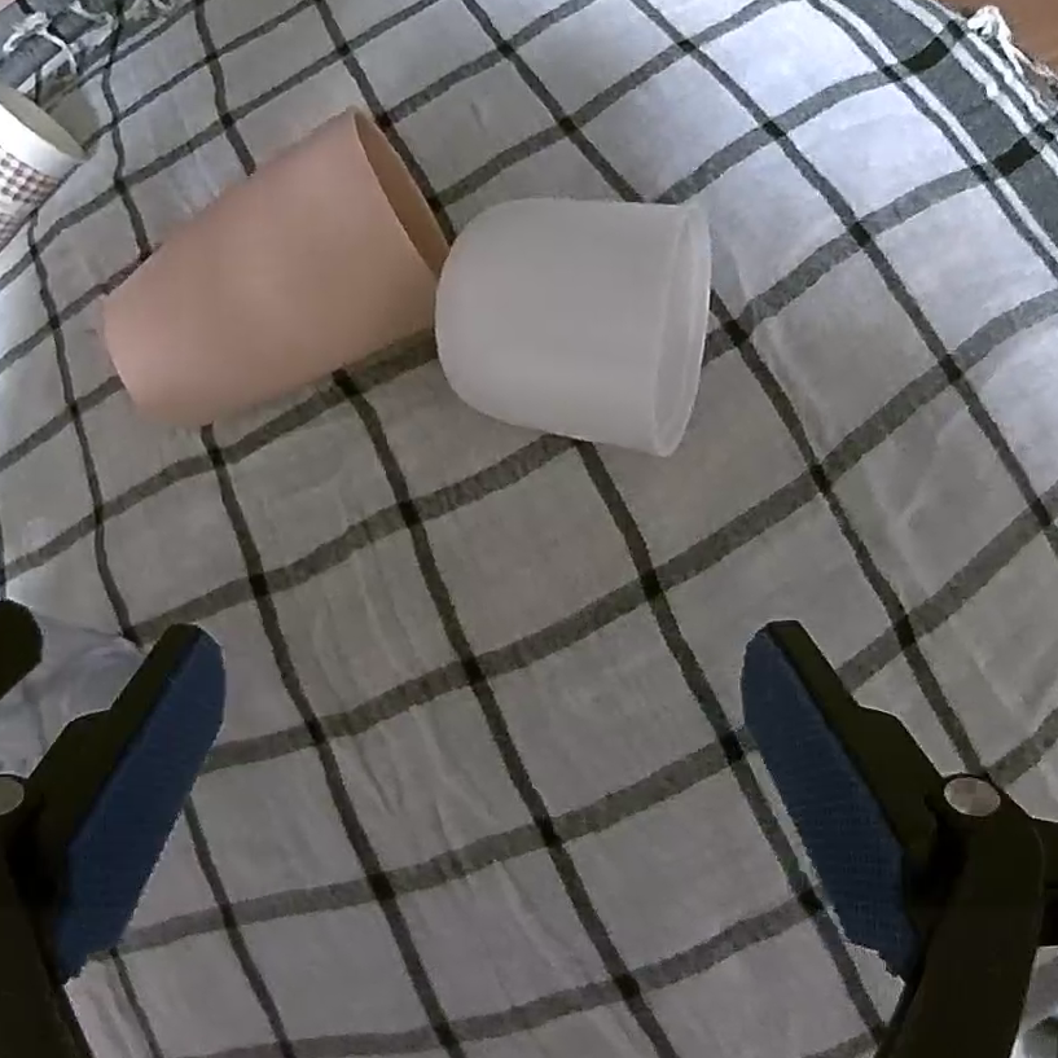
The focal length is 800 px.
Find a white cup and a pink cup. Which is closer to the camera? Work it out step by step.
White cup: pixel (567, 310), depth ≈ 19.7 cm
Pink cup: pixel (308, 270), depth ≈ 22.4 cm
Compare the depths: 19.7 < 22.4
Closer to the camera: white cup
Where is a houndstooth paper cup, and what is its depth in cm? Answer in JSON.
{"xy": [5, 158], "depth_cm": 31.8}
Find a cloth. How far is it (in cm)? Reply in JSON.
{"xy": [481, 930], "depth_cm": 20.3}
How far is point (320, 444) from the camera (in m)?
0.270
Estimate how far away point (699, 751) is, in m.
0.206
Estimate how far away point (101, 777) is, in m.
0.075
